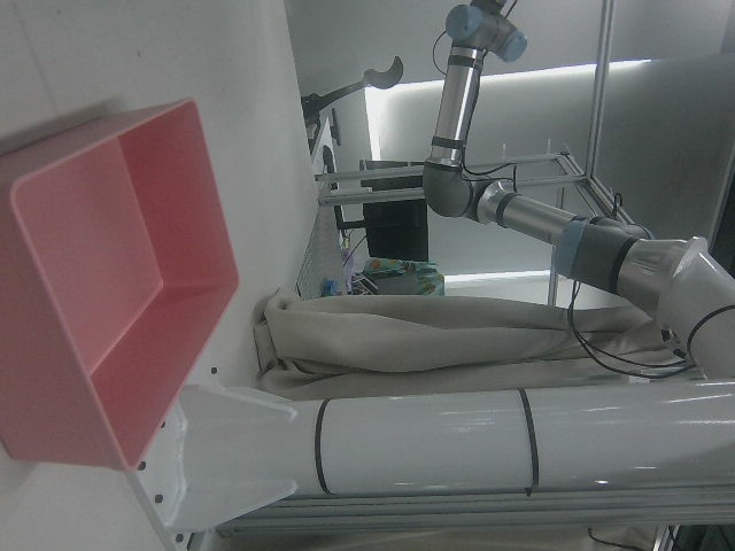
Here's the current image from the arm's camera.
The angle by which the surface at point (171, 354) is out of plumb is 0 degrees.
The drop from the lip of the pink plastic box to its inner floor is 10 cm.
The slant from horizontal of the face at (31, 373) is 88 degrees.
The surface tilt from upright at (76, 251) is 89 degrees.
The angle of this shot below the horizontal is 6 degrees.
